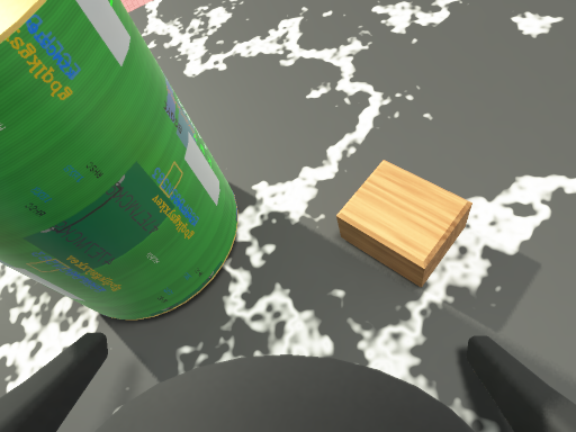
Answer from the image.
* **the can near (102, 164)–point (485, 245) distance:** 12.2 cm
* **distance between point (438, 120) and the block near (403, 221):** 6.4 cm
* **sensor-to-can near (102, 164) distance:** 9.4 cm
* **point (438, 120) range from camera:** 17.2 cm
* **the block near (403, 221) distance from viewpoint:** 13.2 cm
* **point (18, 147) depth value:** 8.0 cm
